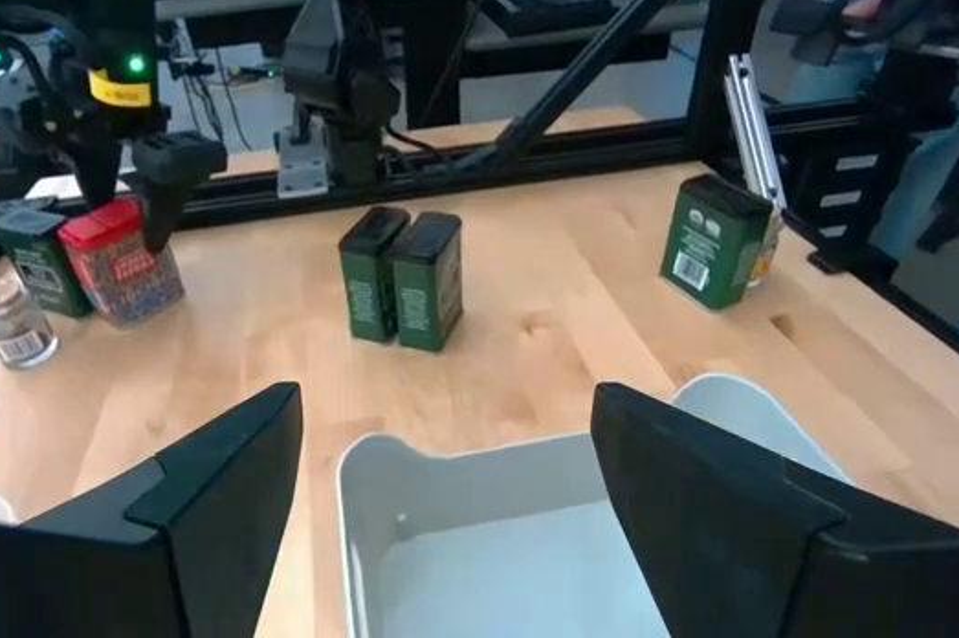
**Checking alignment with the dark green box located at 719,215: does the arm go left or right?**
right

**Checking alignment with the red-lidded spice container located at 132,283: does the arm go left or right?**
left

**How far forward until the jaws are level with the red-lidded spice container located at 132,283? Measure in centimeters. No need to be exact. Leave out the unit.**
34

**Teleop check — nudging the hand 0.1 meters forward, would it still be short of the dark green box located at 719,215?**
Yes.

